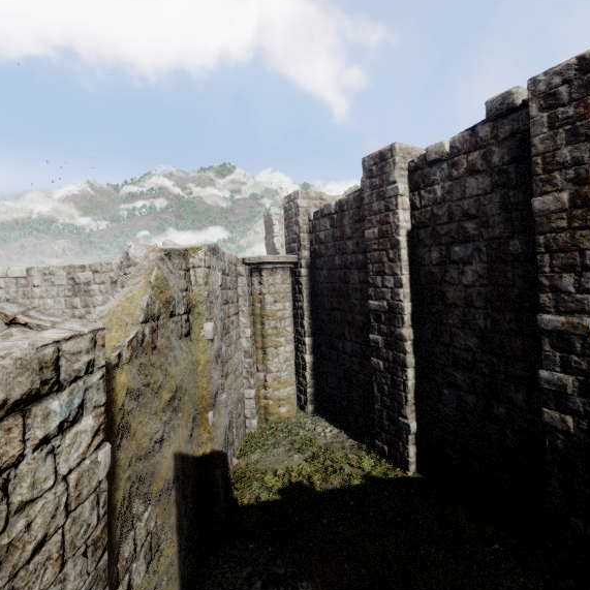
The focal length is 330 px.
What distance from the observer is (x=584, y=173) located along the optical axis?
5.05 m

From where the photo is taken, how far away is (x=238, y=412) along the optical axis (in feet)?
35.1

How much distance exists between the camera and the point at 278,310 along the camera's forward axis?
40.5 ft

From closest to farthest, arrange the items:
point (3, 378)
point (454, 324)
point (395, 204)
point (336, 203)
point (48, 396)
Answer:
1. point (3, 378)
2. point (48, 396)
3. point (454, 324)
4. point (395, 204)
5. point (336, 203)

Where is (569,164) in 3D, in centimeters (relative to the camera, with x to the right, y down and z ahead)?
(435, -206, 520)

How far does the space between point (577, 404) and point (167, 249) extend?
7.06 metres

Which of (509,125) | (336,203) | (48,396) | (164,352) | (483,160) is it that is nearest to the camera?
(48,396)

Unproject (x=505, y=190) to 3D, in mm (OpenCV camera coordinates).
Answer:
(4114, -2041, 6417)

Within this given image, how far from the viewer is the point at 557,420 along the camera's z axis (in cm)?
556

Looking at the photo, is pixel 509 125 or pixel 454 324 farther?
pixel 454 324

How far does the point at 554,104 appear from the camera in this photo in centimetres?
532

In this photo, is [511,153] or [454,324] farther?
[454,324]

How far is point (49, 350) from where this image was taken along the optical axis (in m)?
2.44

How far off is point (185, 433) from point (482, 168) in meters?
7.76

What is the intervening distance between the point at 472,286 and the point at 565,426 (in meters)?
2.94

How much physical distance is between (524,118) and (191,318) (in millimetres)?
7287

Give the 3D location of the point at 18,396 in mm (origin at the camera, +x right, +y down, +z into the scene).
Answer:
(-1806, 659, 2169)

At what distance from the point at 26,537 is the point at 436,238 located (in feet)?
26.8

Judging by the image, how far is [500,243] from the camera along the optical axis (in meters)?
6.57

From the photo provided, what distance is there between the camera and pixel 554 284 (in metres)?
5.49

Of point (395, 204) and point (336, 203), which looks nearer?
point (395, 204)

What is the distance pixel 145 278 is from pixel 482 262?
255 inches

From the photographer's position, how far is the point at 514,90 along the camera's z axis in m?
6.12
